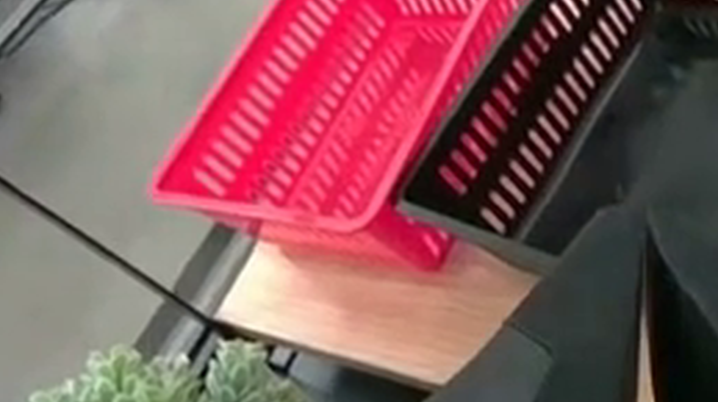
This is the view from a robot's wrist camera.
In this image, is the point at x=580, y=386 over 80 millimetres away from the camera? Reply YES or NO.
NO.
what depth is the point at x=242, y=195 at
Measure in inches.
15.8 inches.
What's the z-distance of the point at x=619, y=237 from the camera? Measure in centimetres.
9.3 centimetres.
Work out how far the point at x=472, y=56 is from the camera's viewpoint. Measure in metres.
0.331 metres.
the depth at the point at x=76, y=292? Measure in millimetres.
2050 millimetres.
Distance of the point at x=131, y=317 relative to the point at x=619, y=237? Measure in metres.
1.875 metres.
